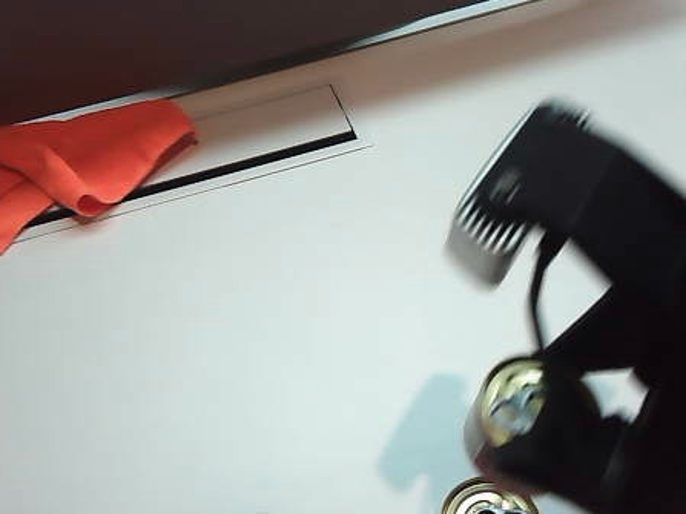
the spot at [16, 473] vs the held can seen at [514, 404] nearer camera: the held can seen at [514, 404]
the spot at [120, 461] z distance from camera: 18.2 inches
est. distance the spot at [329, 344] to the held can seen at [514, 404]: 8.8 inches
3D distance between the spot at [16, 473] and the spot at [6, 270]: 7.7 inches
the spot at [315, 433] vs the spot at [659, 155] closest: the spot at [315, 433]
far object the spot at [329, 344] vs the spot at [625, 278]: the spot at [329, 344]
